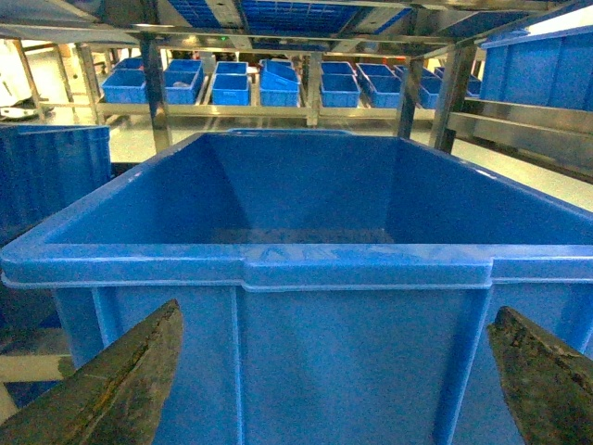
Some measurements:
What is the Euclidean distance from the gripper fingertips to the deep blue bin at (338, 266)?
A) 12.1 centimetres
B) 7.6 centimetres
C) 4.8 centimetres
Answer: B)
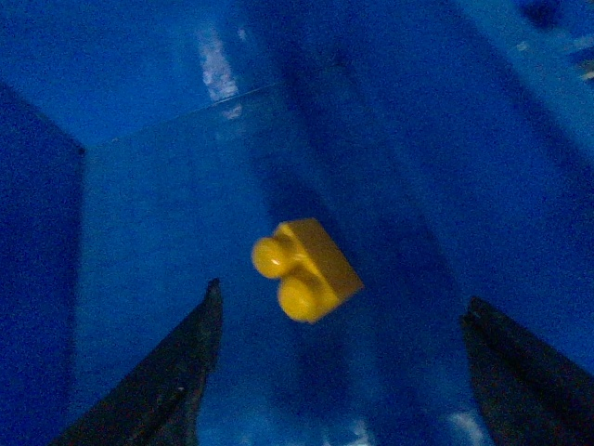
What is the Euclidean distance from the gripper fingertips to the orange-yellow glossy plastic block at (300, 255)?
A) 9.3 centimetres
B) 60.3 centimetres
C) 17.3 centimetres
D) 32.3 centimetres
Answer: C)
